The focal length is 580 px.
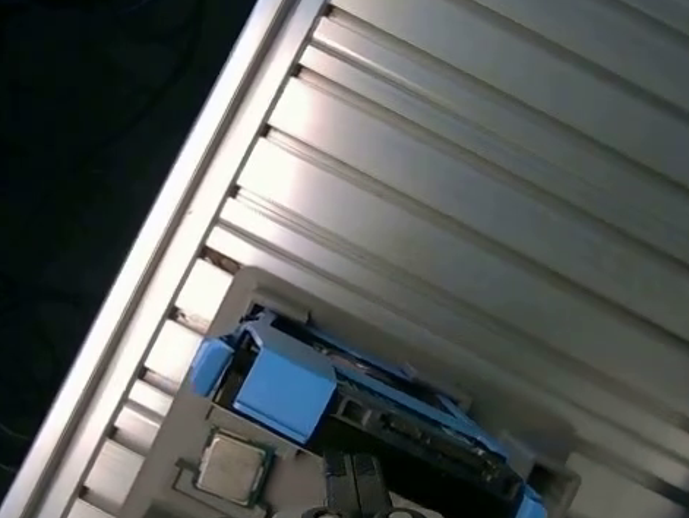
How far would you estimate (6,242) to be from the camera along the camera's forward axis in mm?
1104

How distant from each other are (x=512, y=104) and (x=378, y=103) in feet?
0.26

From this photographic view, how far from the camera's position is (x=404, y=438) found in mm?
185

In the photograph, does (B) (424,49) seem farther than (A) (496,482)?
Yes

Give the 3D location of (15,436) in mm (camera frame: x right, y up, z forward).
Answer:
(-661, -357, 1119)

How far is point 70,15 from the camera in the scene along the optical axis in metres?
1.10

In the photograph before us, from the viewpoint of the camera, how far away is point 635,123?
0.35 meters

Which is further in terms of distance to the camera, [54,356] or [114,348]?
[54,356]

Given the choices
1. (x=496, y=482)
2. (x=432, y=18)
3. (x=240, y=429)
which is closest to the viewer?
(x=496, y=482)

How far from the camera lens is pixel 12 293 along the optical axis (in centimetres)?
110.8

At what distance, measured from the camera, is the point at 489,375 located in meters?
0.34

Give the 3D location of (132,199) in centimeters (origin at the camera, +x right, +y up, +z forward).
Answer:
(-41.6, 11.6, 111.1)

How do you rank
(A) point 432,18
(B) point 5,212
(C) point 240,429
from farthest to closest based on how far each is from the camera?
(B) point 5,212, (A) point 432,18, (C) point 240,429

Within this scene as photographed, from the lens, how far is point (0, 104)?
109.8cm

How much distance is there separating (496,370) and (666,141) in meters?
0.17

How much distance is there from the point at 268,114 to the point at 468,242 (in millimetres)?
139

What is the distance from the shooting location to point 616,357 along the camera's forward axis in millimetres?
346

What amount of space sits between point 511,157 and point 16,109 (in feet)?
3.57

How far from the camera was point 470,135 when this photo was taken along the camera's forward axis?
13.45 inches

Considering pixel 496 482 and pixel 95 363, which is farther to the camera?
pixel 95 363

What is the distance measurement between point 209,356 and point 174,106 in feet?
3.42

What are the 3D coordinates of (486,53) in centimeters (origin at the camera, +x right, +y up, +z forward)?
(8.3, 12.0, 34.2)

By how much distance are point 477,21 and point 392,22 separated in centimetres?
5.0
